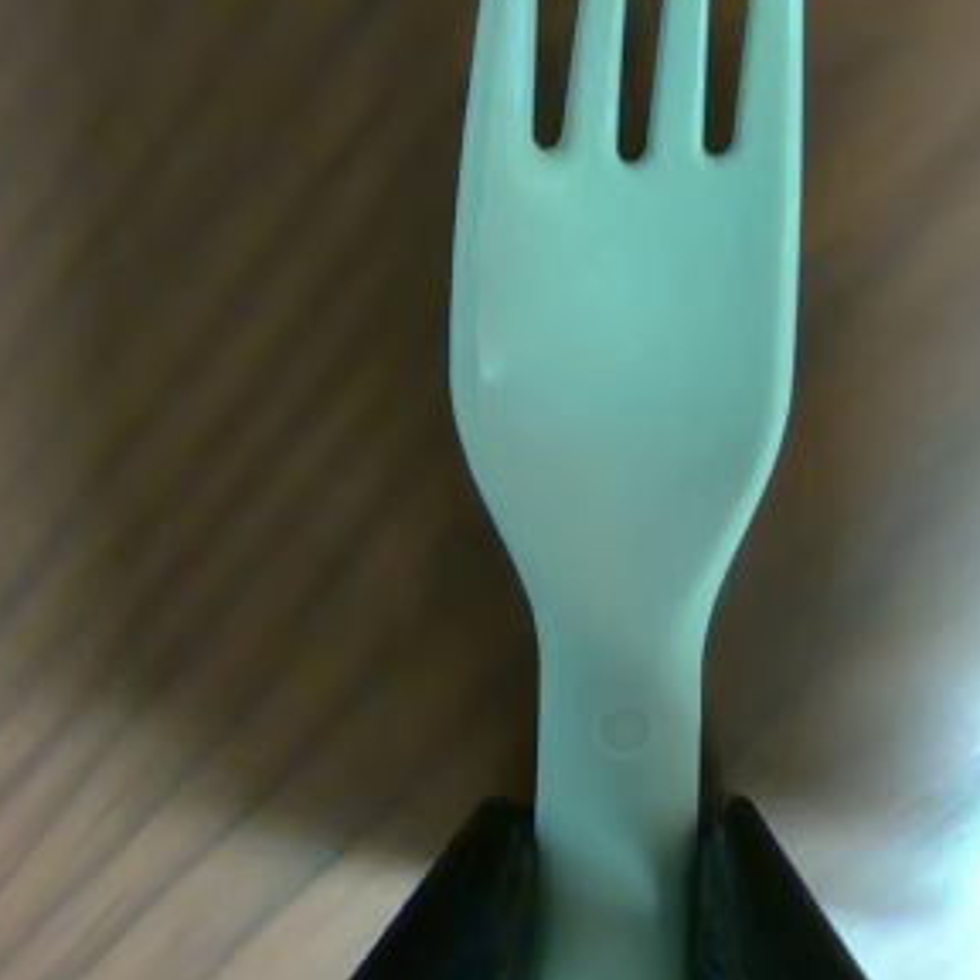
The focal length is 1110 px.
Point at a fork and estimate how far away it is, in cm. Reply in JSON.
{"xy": [627, 256], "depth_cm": 8.0}
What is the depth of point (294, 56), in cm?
8.4
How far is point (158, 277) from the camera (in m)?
0.089
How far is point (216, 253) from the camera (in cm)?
8.8
